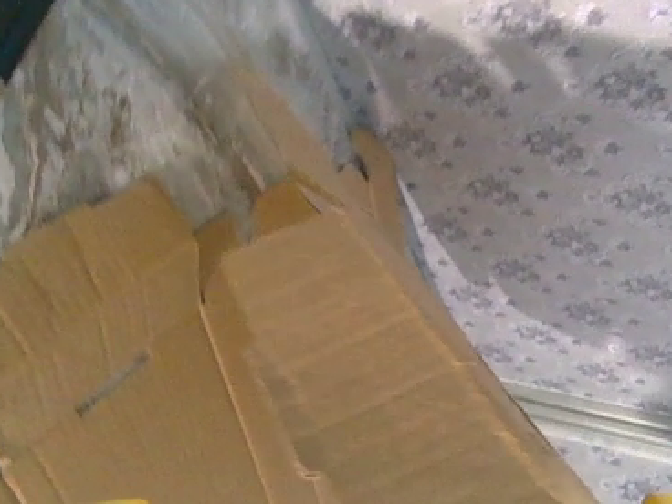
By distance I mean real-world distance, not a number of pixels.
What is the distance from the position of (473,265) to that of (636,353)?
0.649 feet

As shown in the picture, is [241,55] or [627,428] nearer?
[241,55]

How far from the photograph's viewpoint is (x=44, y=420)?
0.40 metres

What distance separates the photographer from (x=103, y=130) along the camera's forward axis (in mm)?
410

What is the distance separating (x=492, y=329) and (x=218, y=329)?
0.42 metres

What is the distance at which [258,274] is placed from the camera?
0.23 metres

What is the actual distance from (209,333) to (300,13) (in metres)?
0.25

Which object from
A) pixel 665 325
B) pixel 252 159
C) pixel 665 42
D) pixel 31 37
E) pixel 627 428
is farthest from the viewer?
pixel 627 428

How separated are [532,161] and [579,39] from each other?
0.13 meters

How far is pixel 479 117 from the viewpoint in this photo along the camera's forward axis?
22.86 inches

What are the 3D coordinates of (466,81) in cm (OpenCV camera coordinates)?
(10.2, -13.3, 55.5)

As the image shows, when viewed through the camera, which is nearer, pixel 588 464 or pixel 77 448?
pixel 77 448

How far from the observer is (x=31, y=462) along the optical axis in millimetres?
394

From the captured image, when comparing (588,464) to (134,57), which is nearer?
(134,57)

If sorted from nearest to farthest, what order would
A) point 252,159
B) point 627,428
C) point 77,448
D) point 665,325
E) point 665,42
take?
point 77,448
point 665,42
point 252,159
point 665,325
point 627,428

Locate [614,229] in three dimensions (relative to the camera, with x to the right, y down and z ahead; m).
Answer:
(0.242, -0.020, 0.608)

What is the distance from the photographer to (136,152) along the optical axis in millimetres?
432

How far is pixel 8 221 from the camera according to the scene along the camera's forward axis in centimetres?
37.0

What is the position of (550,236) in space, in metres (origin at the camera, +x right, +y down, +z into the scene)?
(0.199, -0.014, 0.655)

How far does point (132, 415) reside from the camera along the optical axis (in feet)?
1.48

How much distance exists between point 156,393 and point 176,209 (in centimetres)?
11.8

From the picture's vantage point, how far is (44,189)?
386mm

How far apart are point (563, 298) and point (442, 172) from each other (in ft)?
0.64
